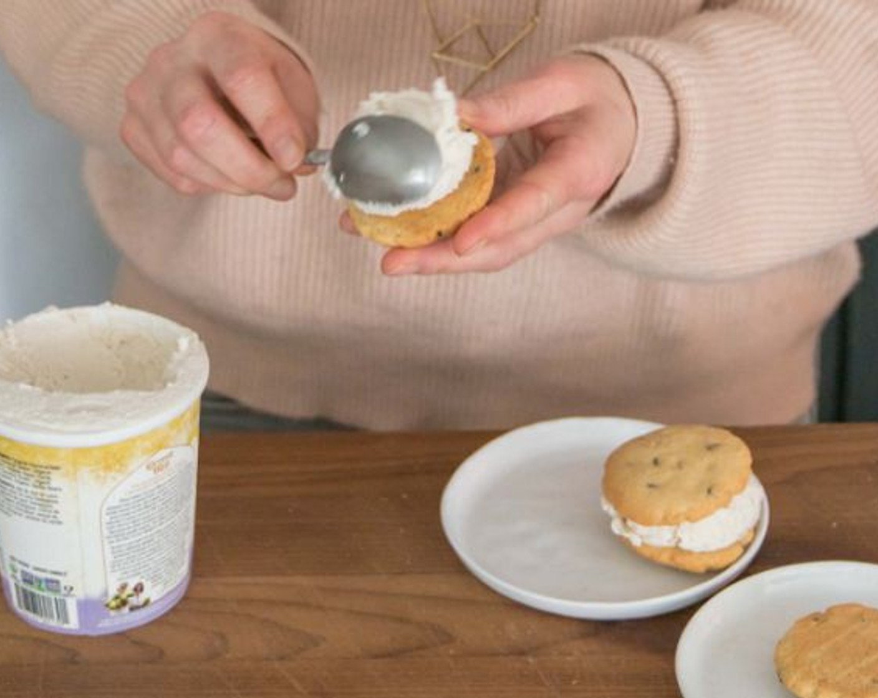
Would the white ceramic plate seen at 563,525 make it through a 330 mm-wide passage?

Yes

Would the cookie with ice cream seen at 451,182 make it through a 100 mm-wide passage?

Yes

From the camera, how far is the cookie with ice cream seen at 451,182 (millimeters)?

1047

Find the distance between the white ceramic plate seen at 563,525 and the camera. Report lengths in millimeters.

1131

